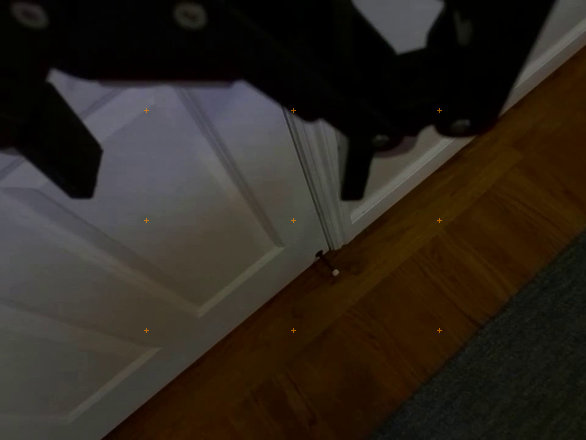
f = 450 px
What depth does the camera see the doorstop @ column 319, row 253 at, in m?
1.207
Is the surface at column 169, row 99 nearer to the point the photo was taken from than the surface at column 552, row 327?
Yes
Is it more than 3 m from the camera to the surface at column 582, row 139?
No
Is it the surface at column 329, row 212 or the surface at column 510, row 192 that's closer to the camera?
surface at column 329, row 212
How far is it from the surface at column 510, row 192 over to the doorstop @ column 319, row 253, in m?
0.553
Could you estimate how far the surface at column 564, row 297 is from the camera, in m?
1.080
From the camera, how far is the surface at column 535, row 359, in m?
1.038
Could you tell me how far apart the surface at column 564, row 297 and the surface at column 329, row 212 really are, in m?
0.615
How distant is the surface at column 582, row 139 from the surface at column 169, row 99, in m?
1.192
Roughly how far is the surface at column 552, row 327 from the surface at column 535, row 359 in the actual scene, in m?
0.090
